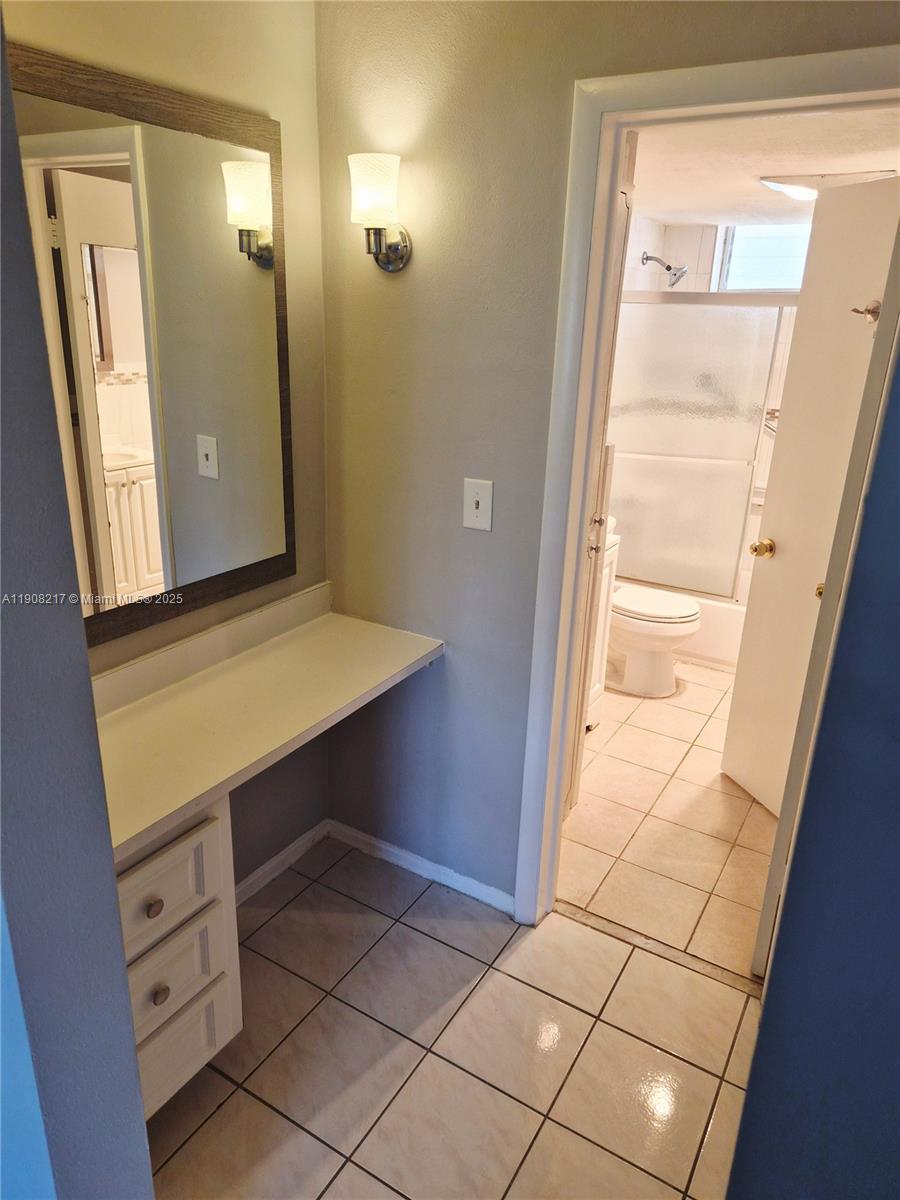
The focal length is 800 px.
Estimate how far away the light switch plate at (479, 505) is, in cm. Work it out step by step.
Endpoints: (478, 479), (476, 530)
Physical size ~ 13.0 cm
Size in pixels = sqrt((478 - 476)**2 + (530 - 479)**2) = 51 px
Distance = focal length * physical size / size in pixels = 800 * 13.0 / 51 = 203.9 cm
